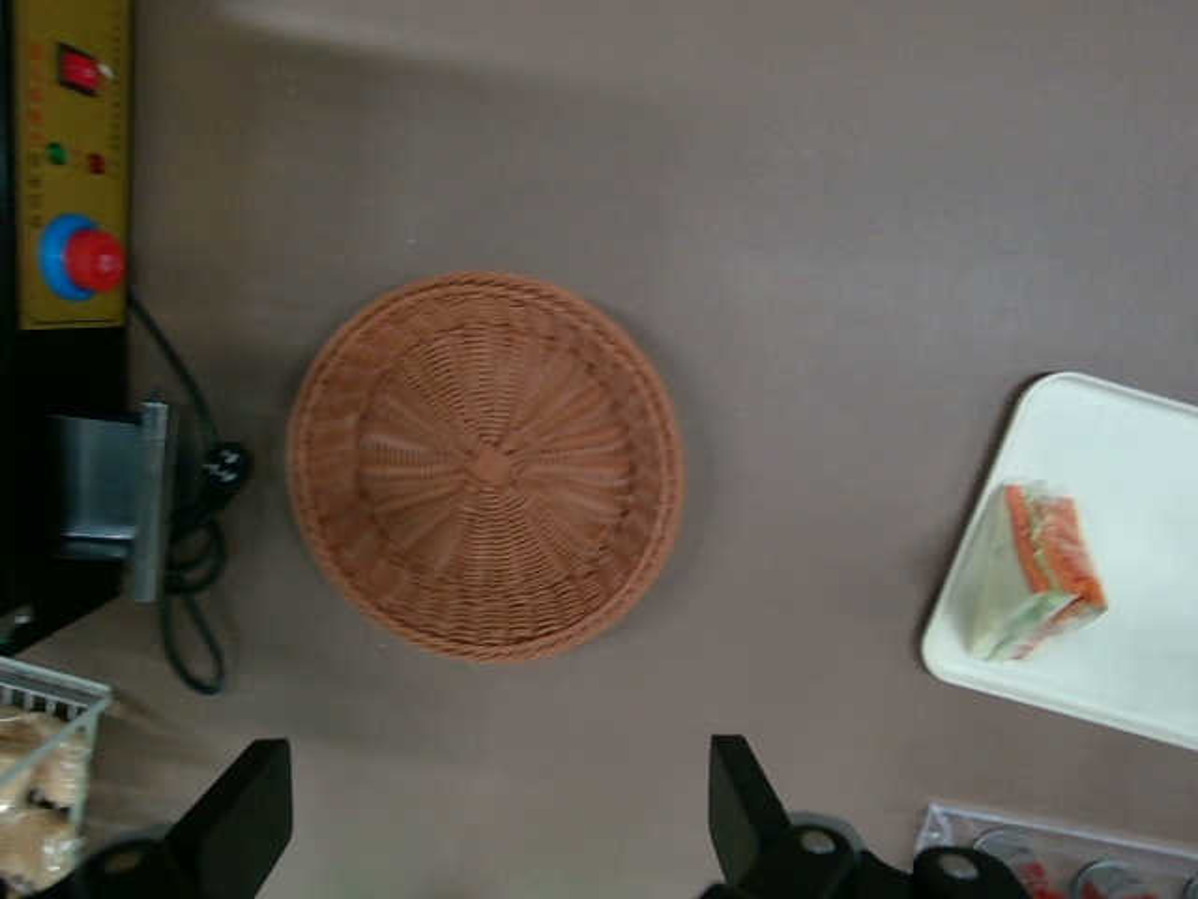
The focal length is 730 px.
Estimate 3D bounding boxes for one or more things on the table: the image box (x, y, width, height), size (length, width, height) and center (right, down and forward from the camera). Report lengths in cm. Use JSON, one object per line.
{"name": "round wicker basket", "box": [288, 273, 395, 388], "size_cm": [28.4, 28.0, 5.8], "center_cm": [-8.5, 1.5, 55.5]}

